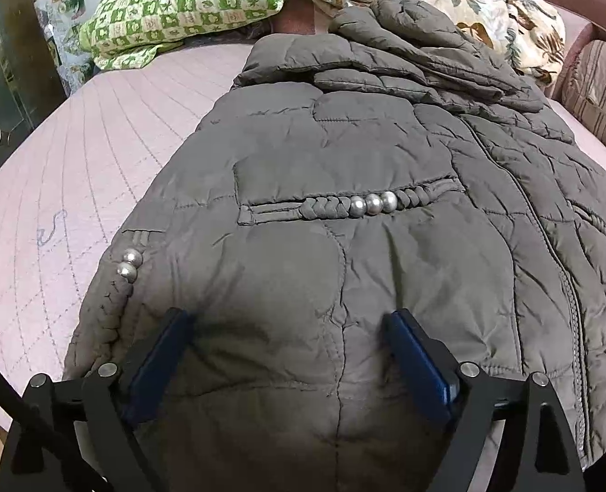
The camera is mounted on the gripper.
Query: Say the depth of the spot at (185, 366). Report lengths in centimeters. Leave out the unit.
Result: 9.7
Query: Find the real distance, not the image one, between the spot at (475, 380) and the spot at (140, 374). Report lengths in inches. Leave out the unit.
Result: 3.9
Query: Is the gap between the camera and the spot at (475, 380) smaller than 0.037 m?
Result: no
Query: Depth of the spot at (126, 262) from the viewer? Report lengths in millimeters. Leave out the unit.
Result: 117
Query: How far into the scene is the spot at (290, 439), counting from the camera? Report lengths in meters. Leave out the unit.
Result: 0.079
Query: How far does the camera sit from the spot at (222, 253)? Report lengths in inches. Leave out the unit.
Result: 4.8
